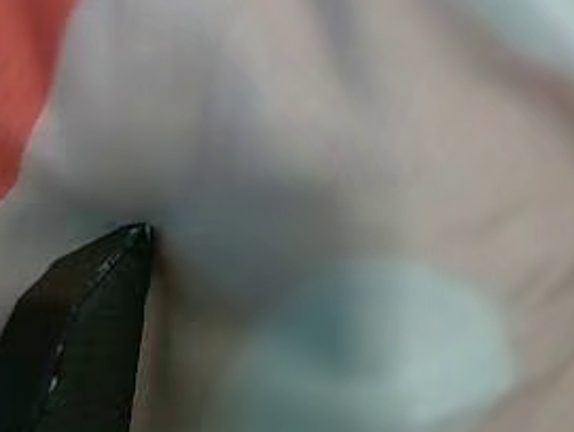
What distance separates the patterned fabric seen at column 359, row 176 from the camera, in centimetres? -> 9.4
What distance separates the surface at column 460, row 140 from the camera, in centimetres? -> 9.5
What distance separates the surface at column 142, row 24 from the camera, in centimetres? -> 9.4
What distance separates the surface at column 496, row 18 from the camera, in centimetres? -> 9.2
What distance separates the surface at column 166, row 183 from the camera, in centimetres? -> 9.9
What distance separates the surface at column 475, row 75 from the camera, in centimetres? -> 9.4
